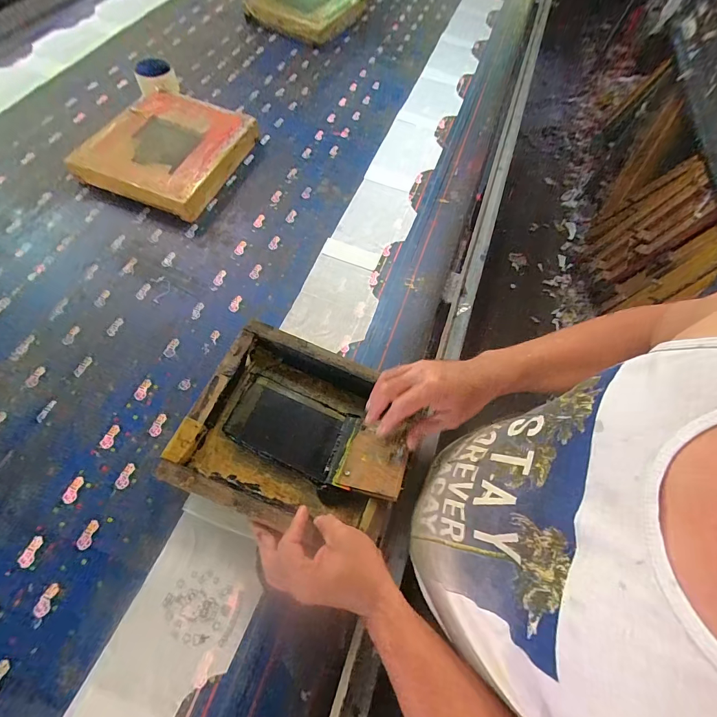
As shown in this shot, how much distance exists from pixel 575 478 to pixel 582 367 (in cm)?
22.2

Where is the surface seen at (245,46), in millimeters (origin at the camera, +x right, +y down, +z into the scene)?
(-313, -864, 1023)

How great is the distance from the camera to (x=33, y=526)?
46.7 cm

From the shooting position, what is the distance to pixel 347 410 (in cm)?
56.7

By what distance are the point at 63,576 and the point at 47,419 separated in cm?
21.0

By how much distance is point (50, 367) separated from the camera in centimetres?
56.2

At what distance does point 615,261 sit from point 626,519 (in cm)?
188.3

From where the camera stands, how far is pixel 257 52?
40.47 inches

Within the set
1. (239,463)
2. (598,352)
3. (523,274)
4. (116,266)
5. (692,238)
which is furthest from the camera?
(523,274)

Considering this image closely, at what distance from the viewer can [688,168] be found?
1.397 meters

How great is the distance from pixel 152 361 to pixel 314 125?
682 millimetres

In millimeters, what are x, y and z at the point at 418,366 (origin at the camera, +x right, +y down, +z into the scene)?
(76, 10, 468)

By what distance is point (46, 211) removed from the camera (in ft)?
2.286

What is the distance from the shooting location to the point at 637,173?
220.8cm

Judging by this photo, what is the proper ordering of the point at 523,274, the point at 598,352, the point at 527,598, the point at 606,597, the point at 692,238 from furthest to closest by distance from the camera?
the point at 523,274 > the point at 692,238 > the point at 598,352 > the point at 527,598 > the point at 606,597

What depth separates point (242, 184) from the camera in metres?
0.804

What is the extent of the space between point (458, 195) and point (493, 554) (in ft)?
2.593

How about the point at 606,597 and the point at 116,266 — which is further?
the point at 116,266

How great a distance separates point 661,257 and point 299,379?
5.289ft

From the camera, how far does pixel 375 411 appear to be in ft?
1.519

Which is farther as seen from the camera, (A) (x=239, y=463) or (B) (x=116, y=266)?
(B) (x=116, y=266)

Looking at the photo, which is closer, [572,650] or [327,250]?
[572,650]

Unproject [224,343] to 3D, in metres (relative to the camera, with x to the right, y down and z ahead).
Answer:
(-0.219, -0.024, 0.601)
